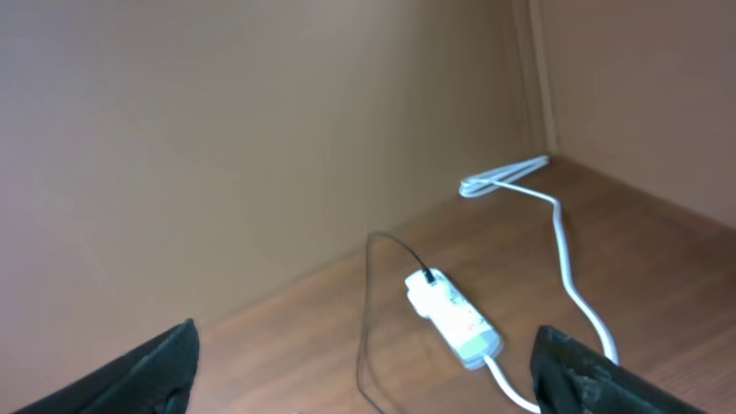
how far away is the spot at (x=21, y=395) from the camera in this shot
80.7 cm from the camera.
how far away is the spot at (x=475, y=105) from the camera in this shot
79.9 cm from the camera.
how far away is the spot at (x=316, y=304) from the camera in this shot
77.8 cm from the camera.
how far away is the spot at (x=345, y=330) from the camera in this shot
68.8 cm from the camera.
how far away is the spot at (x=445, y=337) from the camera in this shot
57.5 cm from the camera.
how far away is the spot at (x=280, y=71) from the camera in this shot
66.8 cm from the camera.
